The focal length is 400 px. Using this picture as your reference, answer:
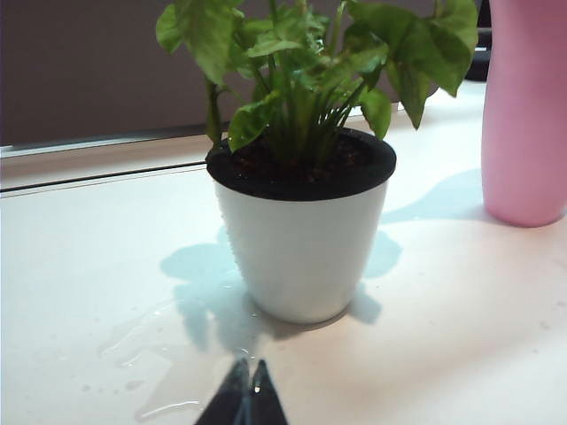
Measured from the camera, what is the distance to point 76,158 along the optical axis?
63.0cm

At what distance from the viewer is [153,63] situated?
632 millimetres

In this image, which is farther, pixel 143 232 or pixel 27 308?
pixel 143 232

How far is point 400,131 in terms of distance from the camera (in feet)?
2.363

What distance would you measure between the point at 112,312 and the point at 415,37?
301mm

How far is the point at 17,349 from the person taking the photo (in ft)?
0.985

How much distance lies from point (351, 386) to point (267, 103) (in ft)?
0.625

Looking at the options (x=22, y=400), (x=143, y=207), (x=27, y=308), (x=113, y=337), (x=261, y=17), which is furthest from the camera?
(x=261, y=17)

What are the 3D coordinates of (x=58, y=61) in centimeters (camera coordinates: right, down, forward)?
(-34.1, -22.3, 59.1)

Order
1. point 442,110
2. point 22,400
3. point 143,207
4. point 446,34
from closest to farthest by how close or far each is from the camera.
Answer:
point 446,34
point 22,400
point 143,207
point 442,110

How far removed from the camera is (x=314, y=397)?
262 millimetres

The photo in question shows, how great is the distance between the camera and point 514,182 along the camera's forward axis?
41.2 cm

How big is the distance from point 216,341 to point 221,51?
0.695 ft

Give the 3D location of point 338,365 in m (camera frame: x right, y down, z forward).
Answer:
(0.034, 0.107, 0.283)

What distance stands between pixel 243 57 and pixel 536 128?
0.285 m

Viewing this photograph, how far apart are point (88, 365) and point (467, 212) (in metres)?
0.404

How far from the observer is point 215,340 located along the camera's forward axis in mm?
305

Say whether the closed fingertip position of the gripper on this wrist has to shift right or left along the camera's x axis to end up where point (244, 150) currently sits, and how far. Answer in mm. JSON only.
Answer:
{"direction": "left", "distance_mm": 25}

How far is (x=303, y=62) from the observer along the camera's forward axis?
0.681 feet

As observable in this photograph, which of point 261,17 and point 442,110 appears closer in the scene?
point 261,17

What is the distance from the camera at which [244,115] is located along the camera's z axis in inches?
8.88

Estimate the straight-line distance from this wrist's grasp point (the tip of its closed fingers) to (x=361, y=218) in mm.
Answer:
173

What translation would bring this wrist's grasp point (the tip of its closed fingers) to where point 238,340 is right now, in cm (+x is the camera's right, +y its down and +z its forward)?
(-3.0, 5.8, 21.0)

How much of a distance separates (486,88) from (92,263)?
424mm

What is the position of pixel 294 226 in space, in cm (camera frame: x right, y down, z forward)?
(0.2, 0.8, 24.4)

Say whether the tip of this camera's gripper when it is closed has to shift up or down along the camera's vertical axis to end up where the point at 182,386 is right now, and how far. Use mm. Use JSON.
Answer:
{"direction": "down", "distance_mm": 78}
